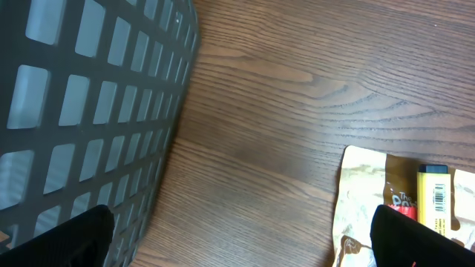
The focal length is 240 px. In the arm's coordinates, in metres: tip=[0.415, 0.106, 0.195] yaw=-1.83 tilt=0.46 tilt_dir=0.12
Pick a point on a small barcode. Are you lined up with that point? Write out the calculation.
Small barcode: at (439, 189)
Spot straight below the gripper: (267, 157)
Error right in the image ≈ 0.163 m
Error up in the image ≈ -0.020 m
Image right, in the arm's axes = (cos(yaw), sin(yaw)) = (cos(-1.83), sin(-1.83)) = (-0.256, -0.967)
Image up, in the arm's axes = (-sin(yaw), cos(yaw)) = (0.967, -0.256)
Move = error right · image right + error up · image up = 0.163 · (-0.256, -0.967) + (-0.020) · (0.967, -0.256) = (-0.061, -0.153) m
New position = tip + move = (0.415, 0.106) + (-0.061, -0.153) = (0.354, -0.047) m
Distance to move = √((-0.061)² + (-0.153)²) = 0.165 m
Lined up (within 0.02 m)? 0.165 ≥ 0.02, so no
